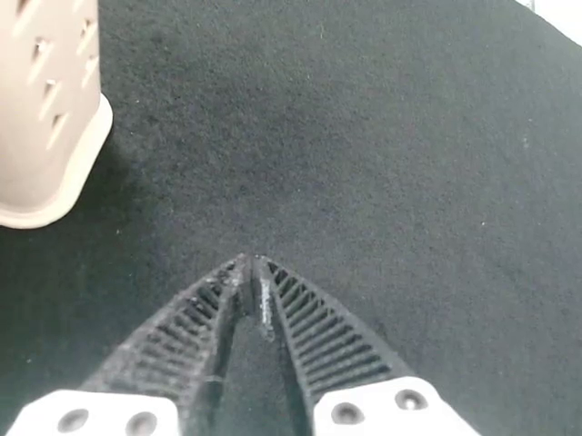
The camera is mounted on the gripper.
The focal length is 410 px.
is the camera less than 10 centimetres away from the spot at pixel 387,163
Return a boolean.

False

I'm trying to figure out if the spot at pixel 351,48 or the spot at pixel 446,333 is closer to the camera. Which?

The spot at pixel 446,333

Estimate the camera's range to the spot at pixel 145,392.

~8 centimetres

Camera distance of the spot at pixel 96,335?

~18 centimetres

Depth to the spot at pixel 249,217, please.

~23 centimetres

